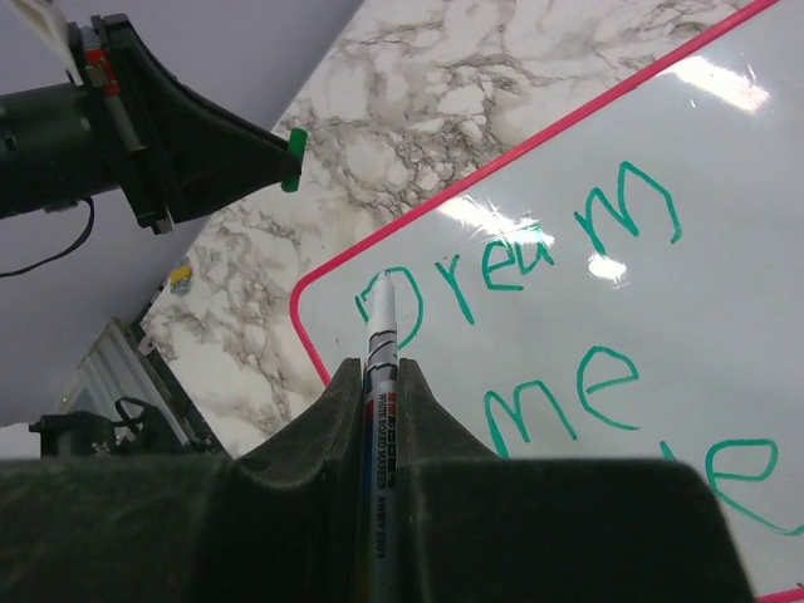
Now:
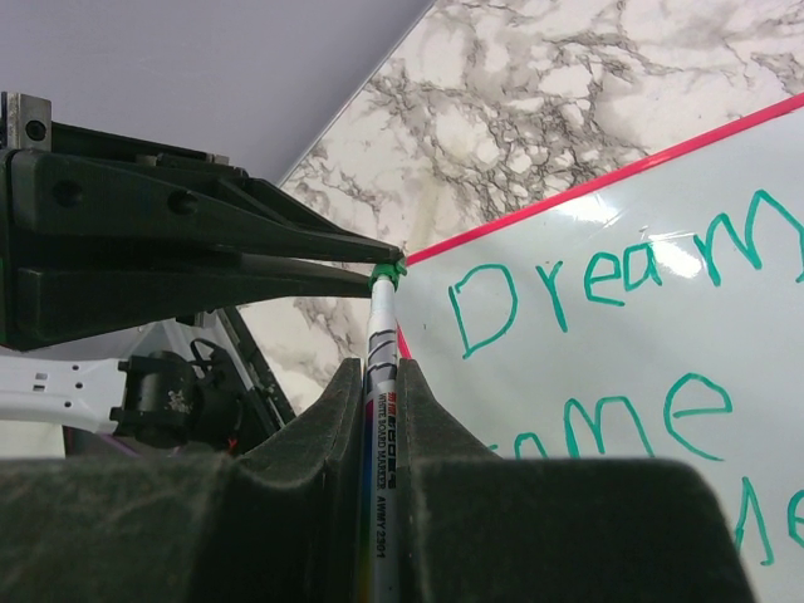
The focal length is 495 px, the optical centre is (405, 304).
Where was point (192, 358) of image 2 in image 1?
[119, 419]
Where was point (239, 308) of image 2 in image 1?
[168, 361]
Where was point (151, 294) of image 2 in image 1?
moved
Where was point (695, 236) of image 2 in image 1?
[575, 213]
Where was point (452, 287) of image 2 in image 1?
[359, 295]
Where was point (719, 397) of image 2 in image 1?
[624, 366]
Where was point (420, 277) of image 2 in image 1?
[327, 289]
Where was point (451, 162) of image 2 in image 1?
[364, 188]
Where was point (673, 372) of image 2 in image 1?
[579, 348]
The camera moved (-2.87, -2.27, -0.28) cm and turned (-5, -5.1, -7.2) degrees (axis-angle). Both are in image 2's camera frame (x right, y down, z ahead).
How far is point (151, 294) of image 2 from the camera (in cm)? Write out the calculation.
Match in image 1: it moved, so can't triangulate
Depth ≈ 16.5 cm
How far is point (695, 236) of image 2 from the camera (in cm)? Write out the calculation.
Match in image 1: (575, 213)
Lens distortion: small
Without the rotation = (575, 213) rotated by (5, 5.1, 7.2) degrees = (643, 190)
Parallax in x = 643 − 695 = -52 px
Pixels from centre = 643 − 405 = 238 px
Depth = (focal length × move right − pixels from centre × move ahead) ÷ parallax = (495 × (-2.87) − 238 × (-0.28)) ÷ (-52) = (-1420.65 − (-66.64)) ÷ (-52) = -1354.01 ÷ (-52) = 26.0 cm
